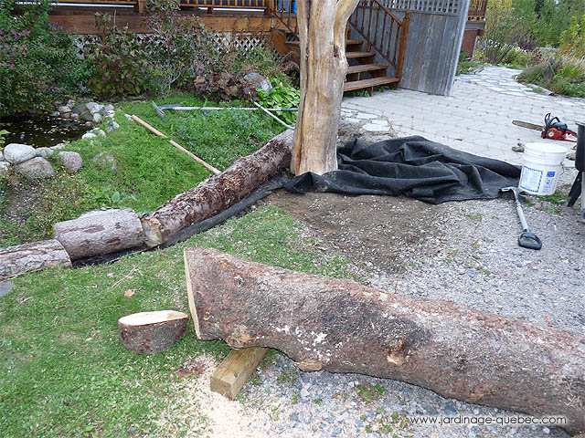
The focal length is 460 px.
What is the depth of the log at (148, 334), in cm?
189.2
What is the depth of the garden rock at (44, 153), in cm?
345.0
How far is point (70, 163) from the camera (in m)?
3.265
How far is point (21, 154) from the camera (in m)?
3.320
